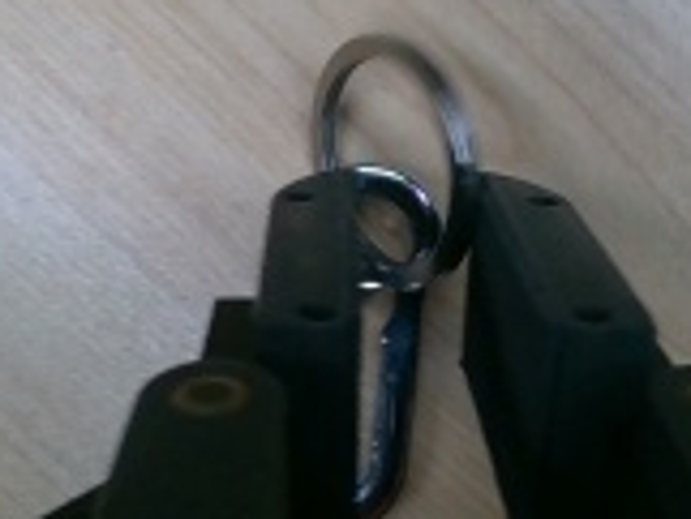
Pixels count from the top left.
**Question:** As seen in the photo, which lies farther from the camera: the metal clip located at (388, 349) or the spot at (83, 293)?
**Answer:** the spot at (83, 293)

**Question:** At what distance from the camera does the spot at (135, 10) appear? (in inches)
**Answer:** approx. 4.8 in

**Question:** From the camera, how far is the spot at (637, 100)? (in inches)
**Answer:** approx. 4.6 in

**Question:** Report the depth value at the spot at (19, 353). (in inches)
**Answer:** approx. 5.0 in

